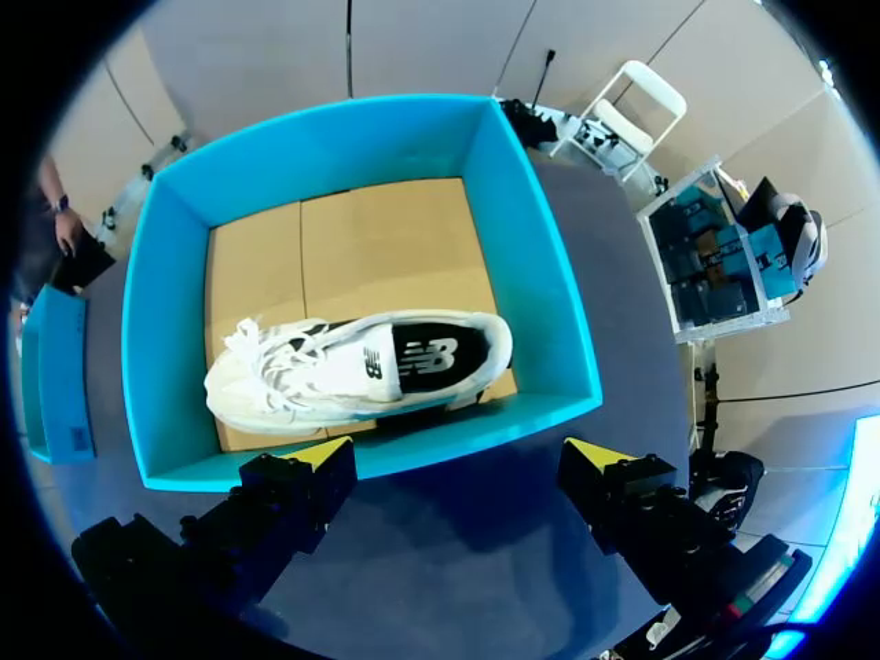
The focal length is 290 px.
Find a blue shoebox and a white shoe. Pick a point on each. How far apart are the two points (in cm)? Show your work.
Blue shoebox: at (545, 316), depth ≈ 23.3 cm
White shoe: at (344, 371), depth ≈ 19.0 cm
Offset across the image ≈ 15.7 cm
Depth offset = 23.3 - 19.0 = 4.3 cm
Total distance = sqrt(offset across the image^2 + depth offset^2) = sqrt(15.7^2 + 4.3^2) = 16.3 cm
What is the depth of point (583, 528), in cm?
30.8
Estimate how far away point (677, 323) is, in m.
1.250
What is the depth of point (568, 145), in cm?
149.9
